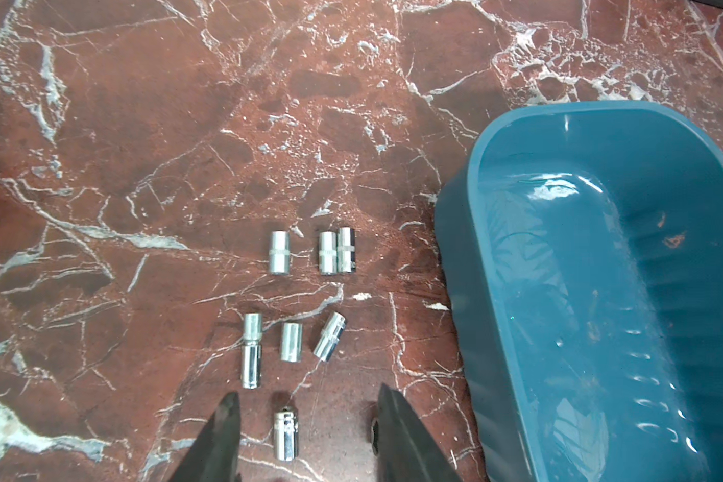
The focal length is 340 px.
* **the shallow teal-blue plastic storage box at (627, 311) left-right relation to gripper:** right
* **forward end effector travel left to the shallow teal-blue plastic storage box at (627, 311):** 0.12 m
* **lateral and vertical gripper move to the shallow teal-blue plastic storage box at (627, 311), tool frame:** 0.21 m to the right, 0.07 m down
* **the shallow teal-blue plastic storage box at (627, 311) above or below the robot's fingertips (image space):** above
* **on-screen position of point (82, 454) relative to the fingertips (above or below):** below
